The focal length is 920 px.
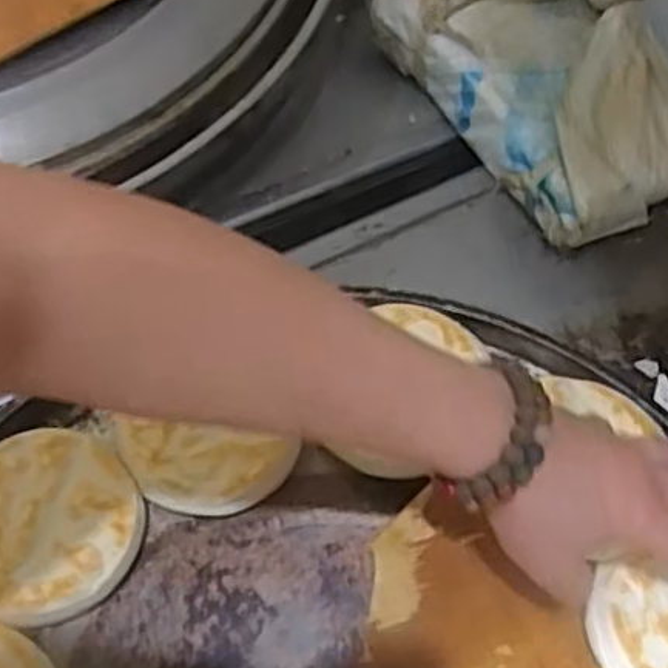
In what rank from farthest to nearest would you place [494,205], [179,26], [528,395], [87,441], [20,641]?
[494,205] > [179,26] > [87,441] > [20,641] > [528,395]

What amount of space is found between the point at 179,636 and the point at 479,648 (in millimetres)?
169

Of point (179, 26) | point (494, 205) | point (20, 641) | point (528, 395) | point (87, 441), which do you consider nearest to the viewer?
point (528, 395)

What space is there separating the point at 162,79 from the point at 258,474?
0.266 m

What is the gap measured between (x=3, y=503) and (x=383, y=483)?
0.223 m

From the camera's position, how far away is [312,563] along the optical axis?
53.6cm

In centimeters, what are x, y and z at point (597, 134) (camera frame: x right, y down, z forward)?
(17.7, -13.3, 64.3)

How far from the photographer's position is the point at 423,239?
69.1cm

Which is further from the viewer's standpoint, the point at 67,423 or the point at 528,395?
the point at 67,423

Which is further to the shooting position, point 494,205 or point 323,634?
point 494,205

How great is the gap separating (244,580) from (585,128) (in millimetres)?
378

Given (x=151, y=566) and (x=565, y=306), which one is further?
(x=565, y=306)

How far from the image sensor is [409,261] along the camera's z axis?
2.247 feet

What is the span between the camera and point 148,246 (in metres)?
0.311

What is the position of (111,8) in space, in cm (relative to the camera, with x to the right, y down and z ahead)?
(-14.5, -21.1, 62.1)

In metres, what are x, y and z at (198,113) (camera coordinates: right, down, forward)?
(-0.089, -0.143, 0.616)

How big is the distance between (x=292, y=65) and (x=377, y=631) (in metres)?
0.383

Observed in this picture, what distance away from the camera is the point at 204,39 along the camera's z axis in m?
0.623

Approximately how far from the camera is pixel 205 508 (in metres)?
0.533

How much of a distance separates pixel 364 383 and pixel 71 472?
25.0 cm

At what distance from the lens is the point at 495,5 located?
715 mm

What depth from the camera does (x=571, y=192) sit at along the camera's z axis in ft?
2.064

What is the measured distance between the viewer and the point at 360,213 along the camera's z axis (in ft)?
2.297
